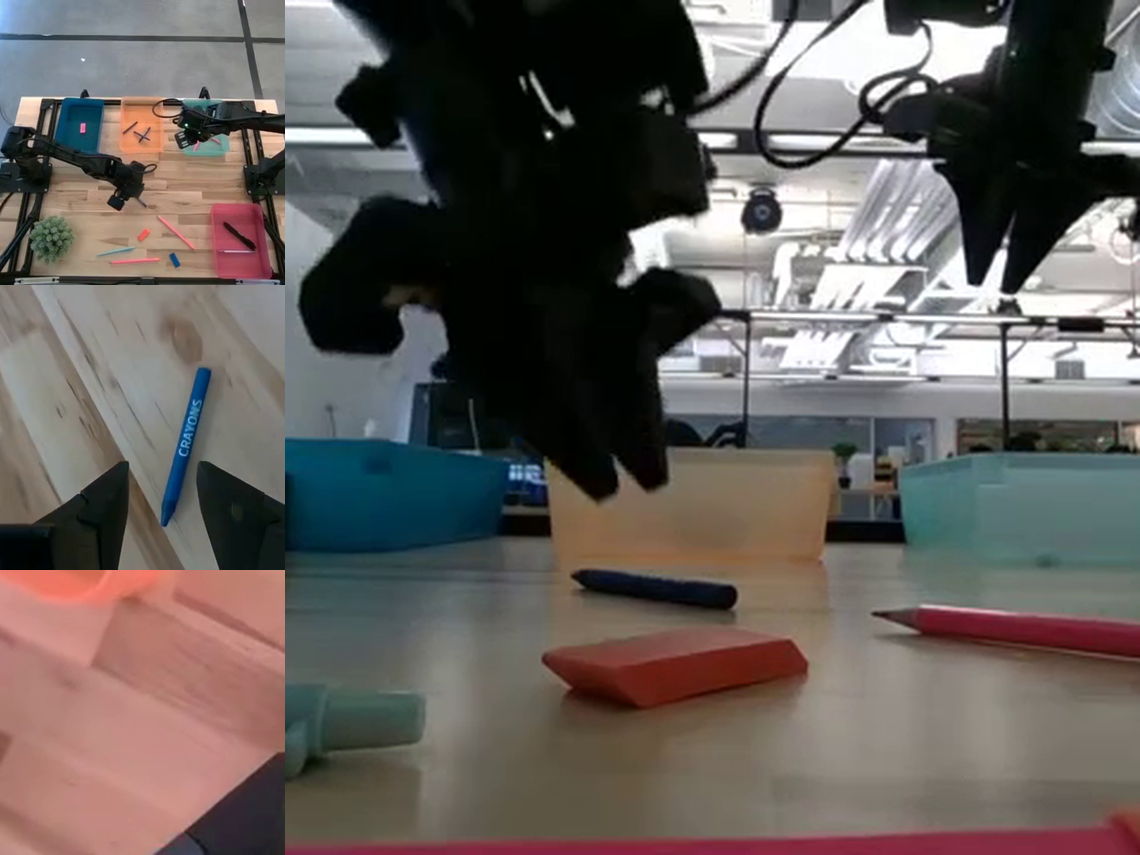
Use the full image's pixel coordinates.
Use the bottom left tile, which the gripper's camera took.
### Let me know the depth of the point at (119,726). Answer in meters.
I'd say 0.303 m.

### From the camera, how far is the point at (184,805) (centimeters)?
The point at (184,805) sits about 29.6 cm away.

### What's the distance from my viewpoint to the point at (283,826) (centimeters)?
Looks like 7.9 cm.

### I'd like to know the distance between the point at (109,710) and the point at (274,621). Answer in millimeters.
86 mm or so.

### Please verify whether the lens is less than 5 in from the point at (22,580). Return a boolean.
False

